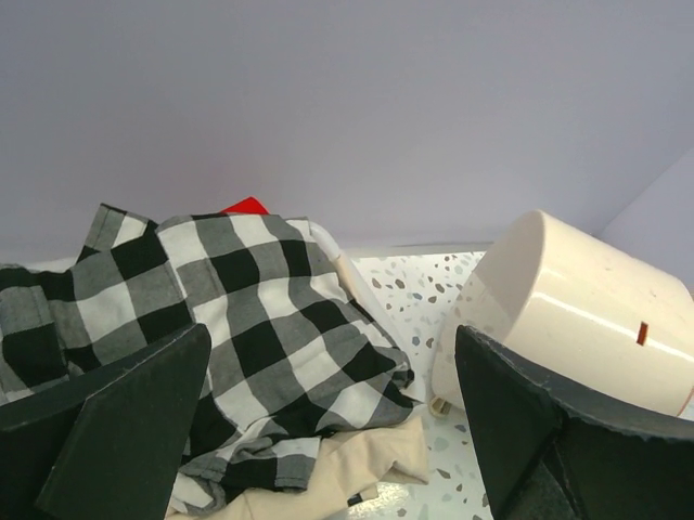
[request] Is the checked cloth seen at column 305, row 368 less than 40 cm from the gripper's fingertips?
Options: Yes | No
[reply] Yes
